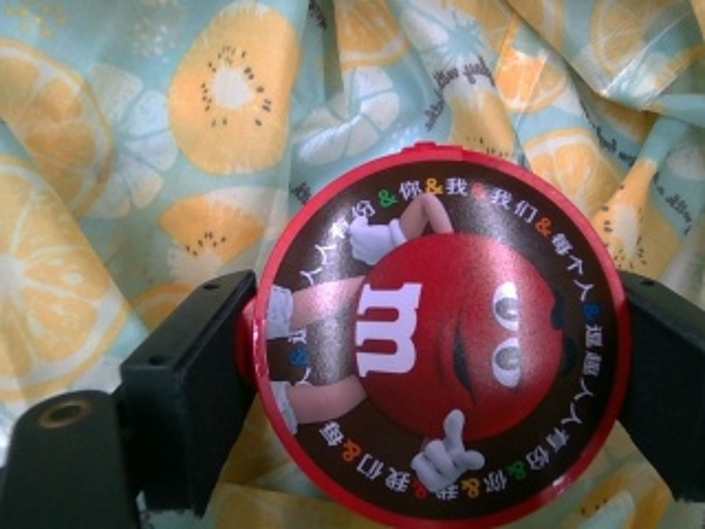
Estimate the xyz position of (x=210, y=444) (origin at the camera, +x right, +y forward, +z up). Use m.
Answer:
(-0.022, 0.075, -0.028)

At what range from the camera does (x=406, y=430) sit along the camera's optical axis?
7.7cm

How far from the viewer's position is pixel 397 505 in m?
0.08

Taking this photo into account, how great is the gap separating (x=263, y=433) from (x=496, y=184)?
0.08 meters

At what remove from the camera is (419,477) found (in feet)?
0.25

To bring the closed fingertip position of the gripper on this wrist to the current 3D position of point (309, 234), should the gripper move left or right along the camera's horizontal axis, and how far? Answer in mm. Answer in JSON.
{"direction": "left", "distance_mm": 23}

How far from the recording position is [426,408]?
0.08 meters

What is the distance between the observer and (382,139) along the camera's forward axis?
0.15 meters

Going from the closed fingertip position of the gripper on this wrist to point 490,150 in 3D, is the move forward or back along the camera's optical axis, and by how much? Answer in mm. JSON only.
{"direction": "forward", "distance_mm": 22}

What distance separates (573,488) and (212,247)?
0.12 metres

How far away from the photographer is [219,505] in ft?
0.38

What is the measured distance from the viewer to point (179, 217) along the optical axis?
0.14 metres

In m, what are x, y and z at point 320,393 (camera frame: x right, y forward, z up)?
(-0.005, 0.077, -0.021)

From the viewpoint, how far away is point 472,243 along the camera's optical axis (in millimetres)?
77

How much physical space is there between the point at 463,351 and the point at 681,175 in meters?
0.12

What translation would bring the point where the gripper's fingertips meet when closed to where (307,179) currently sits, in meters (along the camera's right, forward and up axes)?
(-0.030, 0.036, 0.032)

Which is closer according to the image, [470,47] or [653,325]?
[653,325]

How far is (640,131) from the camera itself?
0.15 m

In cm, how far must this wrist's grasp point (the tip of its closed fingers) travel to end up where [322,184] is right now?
5.6

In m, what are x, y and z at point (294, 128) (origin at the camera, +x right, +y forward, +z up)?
(-0.017, 0.142, 0.040)

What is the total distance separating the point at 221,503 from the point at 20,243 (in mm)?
74

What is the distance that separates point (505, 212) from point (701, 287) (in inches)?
3.93

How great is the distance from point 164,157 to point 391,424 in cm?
10.4

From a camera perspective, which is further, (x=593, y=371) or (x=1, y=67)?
(x=1, y=67)

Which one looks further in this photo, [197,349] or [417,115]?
[417,115]
